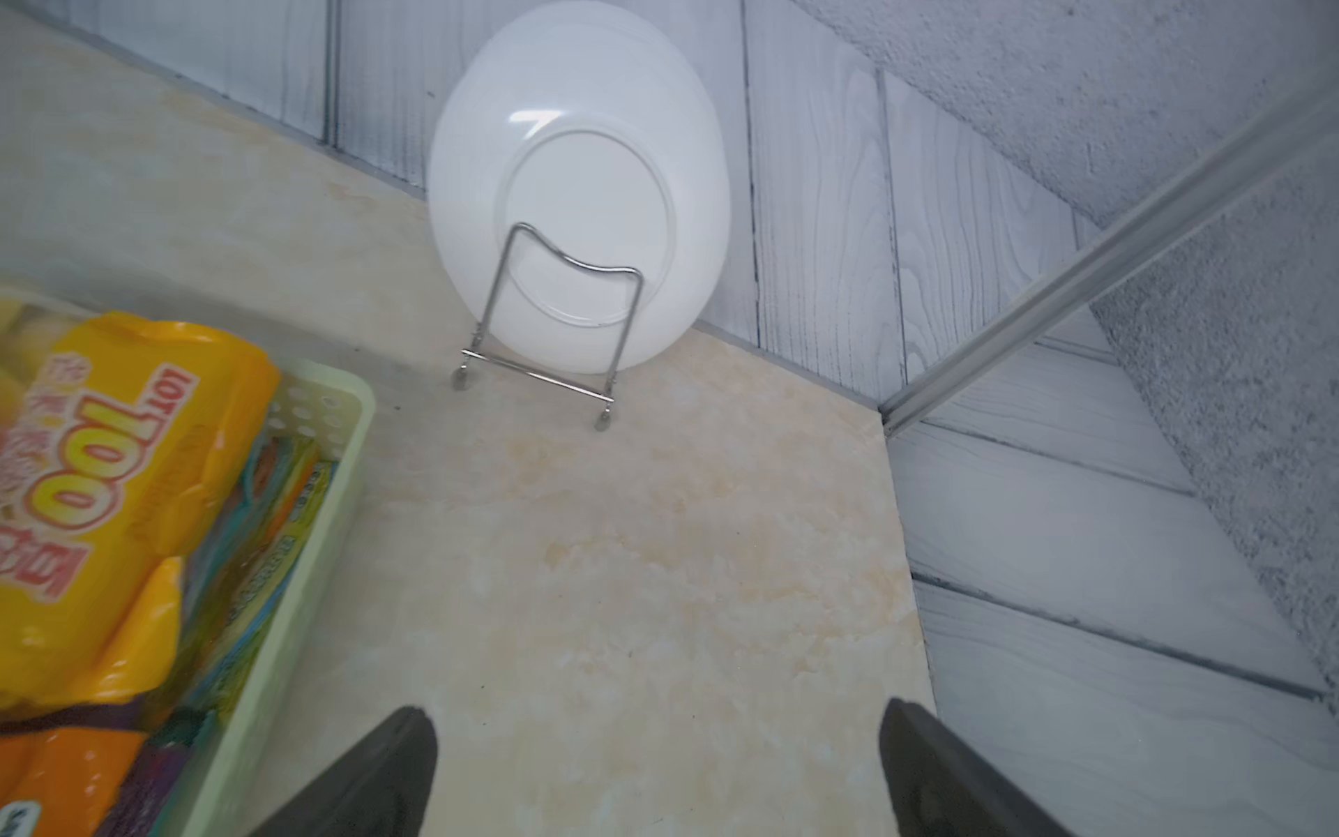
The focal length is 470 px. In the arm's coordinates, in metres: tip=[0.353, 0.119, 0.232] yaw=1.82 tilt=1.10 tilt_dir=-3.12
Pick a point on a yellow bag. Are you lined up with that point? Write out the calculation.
Yellow bag: pixel (123, 465)
Going straight down, the gripper lands at: (506, 755)
Error right in the picture: about -0.161 m
Error up in the picture: about 0.075 m
Picture right, in the arm's axes = (cos(yaw), sin(yaw)) = (cos(1.82), sin(1.82)) = (-0.247, 0.969)
Picture up, in the arm's axes = (-sin(yaw), cos(yaw)) = (-0.969, -0.247)
Move = error right * picture right + error up * picture up = -0.161 * (-0.247, 0.969) + 0.075 * (-0.969, -0.247) = (-0.033, -0.175) m
New position = tip + move = (0.353, 0.119) + (-0.033, -0.175) = (0.320, -0.056) m
Length of the move = sqrt((-0.033)^2 + (-0.175)^2) = 0.178 m
Lined up (within 0.02 m)? 0.178 >= 0.02, so no
